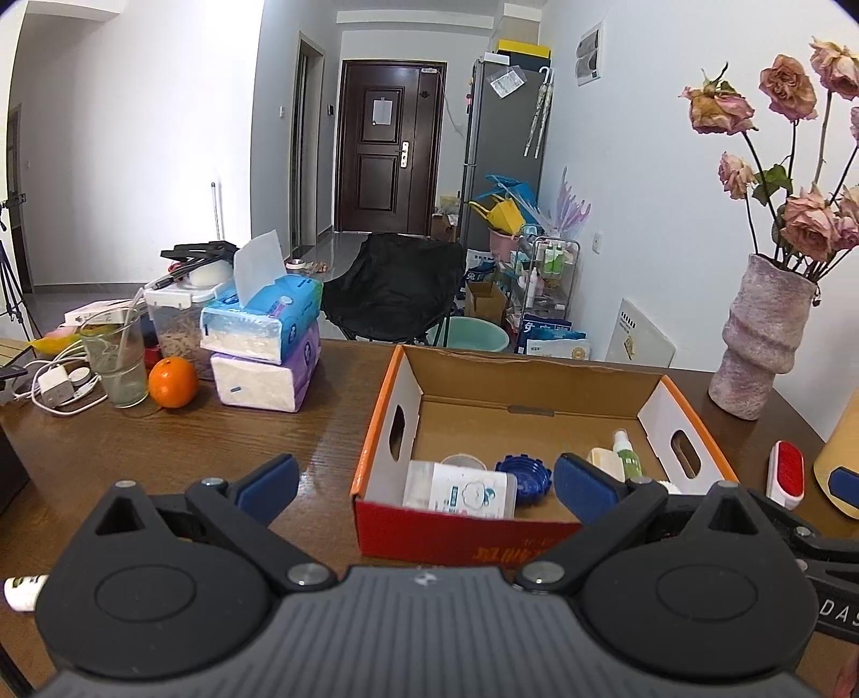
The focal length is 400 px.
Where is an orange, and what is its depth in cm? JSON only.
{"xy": [174, 384], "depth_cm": 39.1}
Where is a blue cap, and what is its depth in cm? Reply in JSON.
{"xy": [532, 475], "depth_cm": 34.5}
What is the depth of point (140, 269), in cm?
249.7
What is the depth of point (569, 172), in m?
2.048
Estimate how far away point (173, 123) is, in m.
1.988
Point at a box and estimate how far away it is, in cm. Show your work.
Pixel: (484, 299)
Opposite edges: (466, 296), (505, 306)
Size in the image = √((505 − 466)² + (306 − 296)²) = 40 px
Real size ≈ 23.1 cm
Depth = focal length × real size ÷ size in the image = 400 × 23.1 ÷ 40 = 231.0 cm
